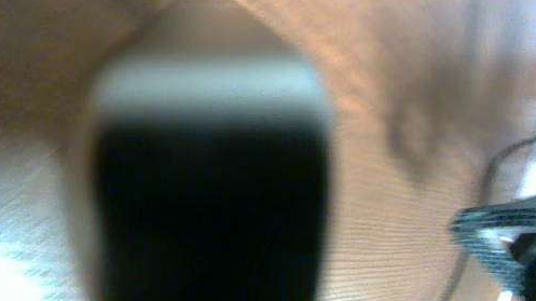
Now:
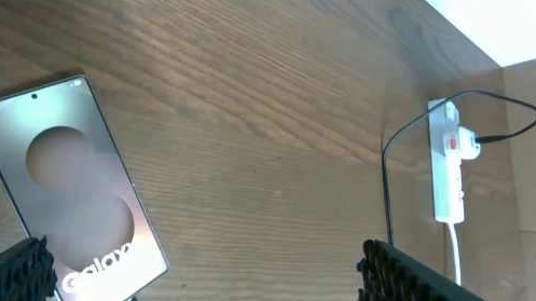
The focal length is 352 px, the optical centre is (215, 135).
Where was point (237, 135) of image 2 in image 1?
[375, 151]
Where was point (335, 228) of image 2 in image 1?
[425, 261]
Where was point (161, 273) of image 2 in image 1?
out of view
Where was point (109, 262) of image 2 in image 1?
out of view
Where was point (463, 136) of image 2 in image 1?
out of view
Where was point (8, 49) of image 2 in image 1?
out of view
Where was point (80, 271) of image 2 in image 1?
out of view
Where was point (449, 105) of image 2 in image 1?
out of view
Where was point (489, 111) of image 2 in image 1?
out of view
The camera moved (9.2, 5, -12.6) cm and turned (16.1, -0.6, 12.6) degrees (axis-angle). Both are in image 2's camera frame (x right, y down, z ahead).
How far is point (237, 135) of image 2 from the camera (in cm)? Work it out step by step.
Same point in image 1: (375, 151)
Lens distortion: small
With the camera's turn undone = (375, 151) rotated by (-16.1, 0.6, -12.6) degrees = (397, 215)
Shift in x = 397 − 237 = 160 px
Pixels from centre = 397 − 215 = 182 px
Depth = (focal length × move right − pixels from centre × move ahead) ÷ shift = (352 × 9.2 − 182 × (-12.6)) ÷ 160 = (3238.4 − (-2293.2)) ÷ 160 = 5531.6 ÷ 160 = 34.6 cm
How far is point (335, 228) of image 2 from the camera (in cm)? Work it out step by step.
Same point in image 1: (425, 261)
Lens distortion: small
With the camera's turn undone = (425, 261) rotated by (-16.1, 0.6, -12.6) degrees = (497, 328)
Shift in x = 497 − 335 = 162 px
Pixels from centre = 497 − 215 = 282 px
Depth = (focal length × move right − pixels from centre × move ahead) ÷ shift = (352 × 9.2 − 282 × (-12.6)) ÷ 162 = (3238.4 − (-3553.2)) ÷ 162 = 6791.6 ÷ 162 = 41.9 cm
